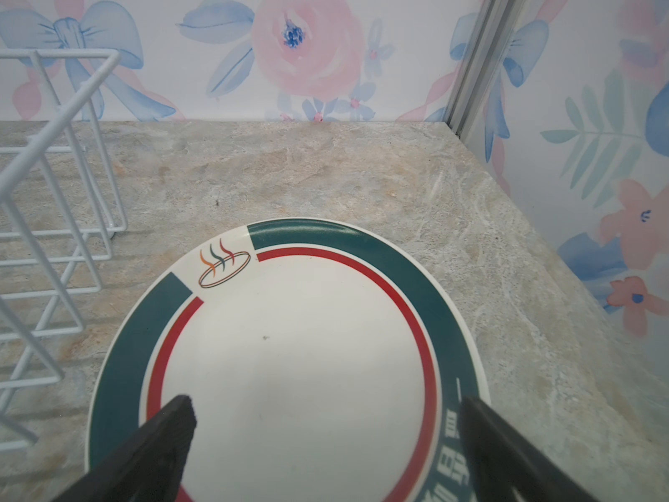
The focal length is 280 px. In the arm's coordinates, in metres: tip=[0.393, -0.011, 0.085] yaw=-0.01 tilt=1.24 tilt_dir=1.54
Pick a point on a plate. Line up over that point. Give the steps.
Plate: pixel (294, 339)
Going straight down, the gripper lands at: (316, 444)
Gap right in the picture ≈ -0.013 m
Gap up in the picture ≈ 0.047 m
Picture right, in the arm's axes = (cos(yaw), sin(yaw)) = (cos(-0.01), sin(-0.01)) = (1.000, -0.010)
Picture up, in the arm's axes = (-sin(yaw), cos(yaw)) = (0.010, 1.000)
Move = gap right * picture right + gap up * picture up = -0.013 * (1.000, -0.010) + 0.047 * (0.010, 1.000) = (-0.013, 0.047) m
Target = tip + move = (0.393, -0.011) + (-0.013, 0.047) = (0.380, 0.036) m
Length of the move = sqrt((-0.013)^2 + 0.047^2) = 0.049 m
Lined up before the move (within 0.02 m)? 0.049 >= 0.02, so no
